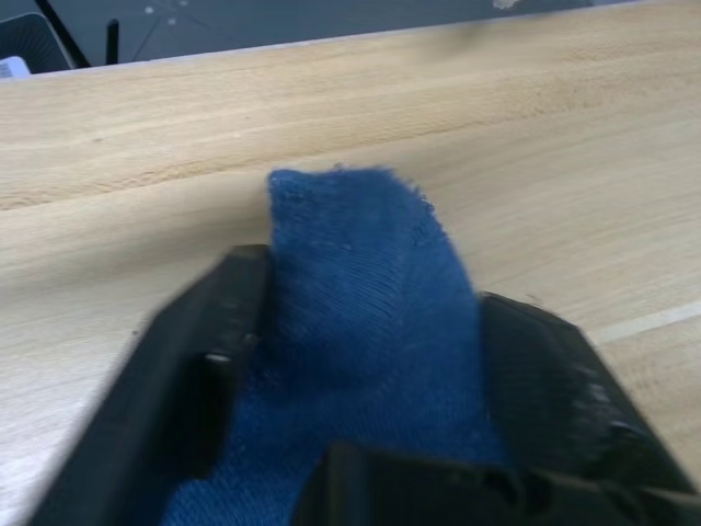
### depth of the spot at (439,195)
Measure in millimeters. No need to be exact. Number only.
128

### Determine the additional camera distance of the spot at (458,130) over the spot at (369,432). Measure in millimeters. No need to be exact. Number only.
50

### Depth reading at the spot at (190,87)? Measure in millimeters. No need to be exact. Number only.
130

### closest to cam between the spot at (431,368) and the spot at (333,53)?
spot at (431,368)

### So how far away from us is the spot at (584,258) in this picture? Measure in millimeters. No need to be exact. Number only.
122

